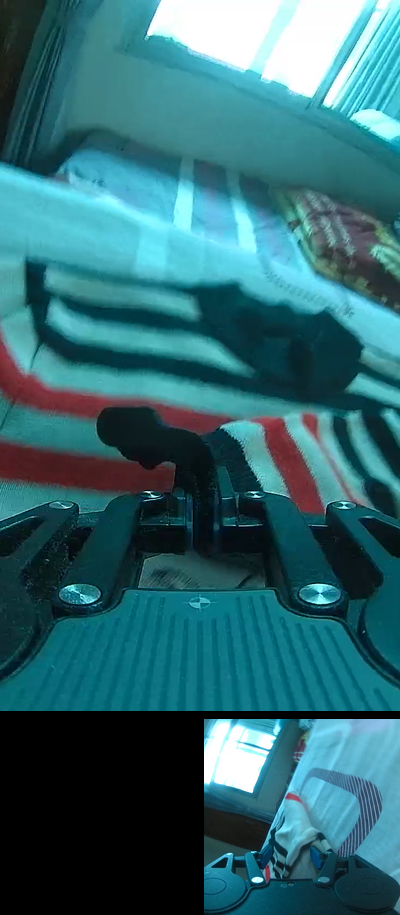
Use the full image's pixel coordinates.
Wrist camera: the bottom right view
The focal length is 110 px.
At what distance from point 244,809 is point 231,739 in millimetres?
1355

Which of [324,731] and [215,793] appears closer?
[324,731]

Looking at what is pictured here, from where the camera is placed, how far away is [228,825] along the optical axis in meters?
1.915

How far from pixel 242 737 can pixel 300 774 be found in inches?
76.07

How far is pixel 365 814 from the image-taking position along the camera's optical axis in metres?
0.130

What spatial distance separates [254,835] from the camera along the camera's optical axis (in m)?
2.166

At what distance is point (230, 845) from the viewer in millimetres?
2119

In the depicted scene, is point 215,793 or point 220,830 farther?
point 220,830

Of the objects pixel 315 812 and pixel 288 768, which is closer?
pixel 315 812

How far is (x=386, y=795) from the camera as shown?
10.6 cm

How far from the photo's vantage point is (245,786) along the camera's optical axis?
1.807 meters

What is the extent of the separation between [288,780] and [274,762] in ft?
1.236

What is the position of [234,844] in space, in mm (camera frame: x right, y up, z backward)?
(-1523, -619, -2164)

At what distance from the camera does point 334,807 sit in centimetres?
18.8

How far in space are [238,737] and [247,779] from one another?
2.799 ft

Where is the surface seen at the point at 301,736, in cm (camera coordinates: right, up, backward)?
(1.9, 114.9, -130.4)

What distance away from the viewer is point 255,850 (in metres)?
2.353
